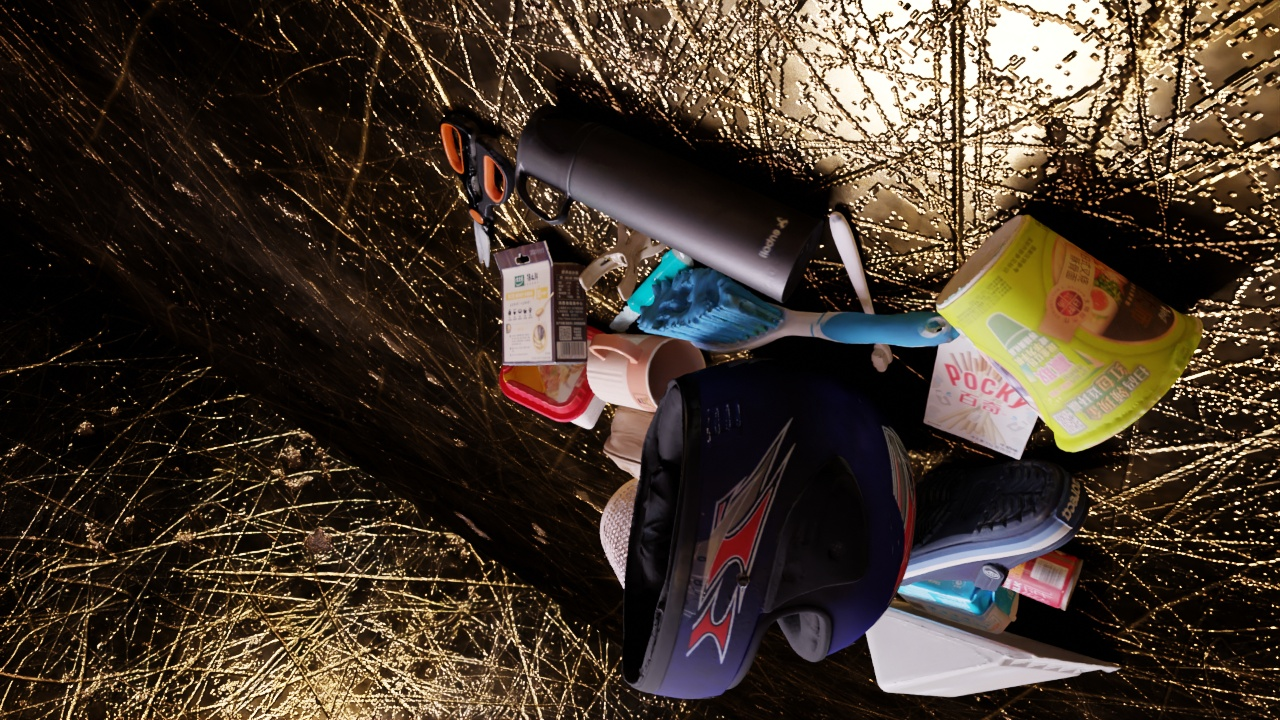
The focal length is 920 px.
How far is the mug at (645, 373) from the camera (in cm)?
97.5
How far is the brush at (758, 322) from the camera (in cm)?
76.4
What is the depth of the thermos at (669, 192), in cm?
72.0
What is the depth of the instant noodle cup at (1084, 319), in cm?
57.6
